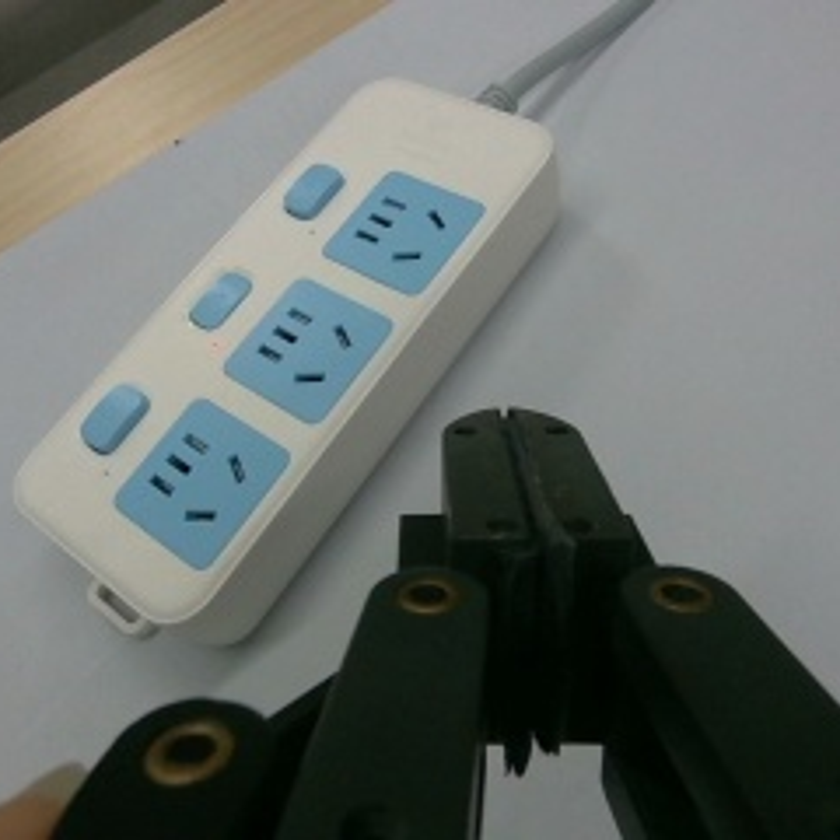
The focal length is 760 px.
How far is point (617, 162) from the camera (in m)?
0.240
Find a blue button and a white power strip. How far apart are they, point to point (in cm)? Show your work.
Blue button: pixel (113, 421), depth ≈ 19.2 cm
White power strip: pixel (190, 481), depth ≈ 18.2 cm
Difference across the image ≈ 2.7 cm
Depth difference = 19.2 - 18.2 = 1.0 cm
Total distance = sqrt(difference across the image^2 + depth difference^2) = sqrt(2.7^2 + 1.0^2) = 2.9 cm
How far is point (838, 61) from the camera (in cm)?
24.2
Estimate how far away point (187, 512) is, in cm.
17.8
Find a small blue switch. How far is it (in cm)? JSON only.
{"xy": [225, 295], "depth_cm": 20.7}
